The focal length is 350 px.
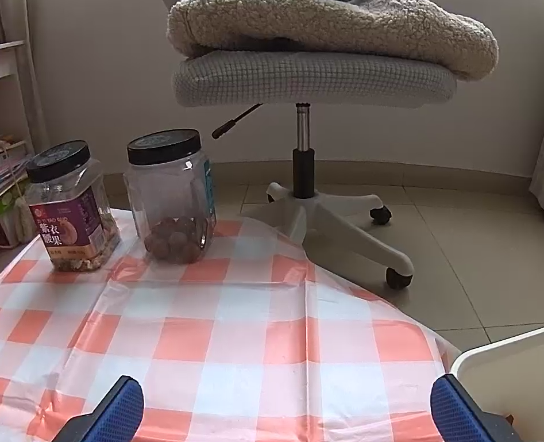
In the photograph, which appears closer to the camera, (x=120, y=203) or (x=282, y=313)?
(x=282, y=313)

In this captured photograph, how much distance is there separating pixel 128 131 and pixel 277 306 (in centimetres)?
113.8

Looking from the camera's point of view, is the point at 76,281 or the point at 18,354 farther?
the point at 76,281

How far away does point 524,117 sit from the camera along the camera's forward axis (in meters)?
1.12

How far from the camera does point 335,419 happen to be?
24.9 centimetres

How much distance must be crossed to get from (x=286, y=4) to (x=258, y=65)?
106 mm

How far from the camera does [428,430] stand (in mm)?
229

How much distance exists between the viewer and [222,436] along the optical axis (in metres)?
0.24

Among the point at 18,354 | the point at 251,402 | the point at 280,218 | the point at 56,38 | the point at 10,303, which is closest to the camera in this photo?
the point at 251,402

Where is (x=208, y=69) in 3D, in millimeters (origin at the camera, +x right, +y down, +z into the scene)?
(-88, -213, 456)

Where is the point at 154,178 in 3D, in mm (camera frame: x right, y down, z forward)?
(-137, -53, 399)

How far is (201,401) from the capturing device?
271mm

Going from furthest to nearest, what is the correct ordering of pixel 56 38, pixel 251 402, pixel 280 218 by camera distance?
pixel 56 38 > pixel 280 218 > pixel 251 402

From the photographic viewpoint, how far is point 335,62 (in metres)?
0.46

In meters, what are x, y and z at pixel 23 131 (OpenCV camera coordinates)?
(-0.981, -0.402, 1.128)

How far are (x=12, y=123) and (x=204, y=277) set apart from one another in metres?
1.28

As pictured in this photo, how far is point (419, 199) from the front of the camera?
1208 millimetres

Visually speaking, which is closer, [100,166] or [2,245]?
[100,166]

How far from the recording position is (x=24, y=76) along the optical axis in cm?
103.6

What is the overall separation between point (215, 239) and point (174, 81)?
0.807 feet

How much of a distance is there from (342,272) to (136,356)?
0.61 meters

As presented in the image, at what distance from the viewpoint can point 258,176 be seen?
134.6 centimetres

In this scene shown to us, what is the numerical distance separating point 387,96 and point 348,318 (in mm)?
341
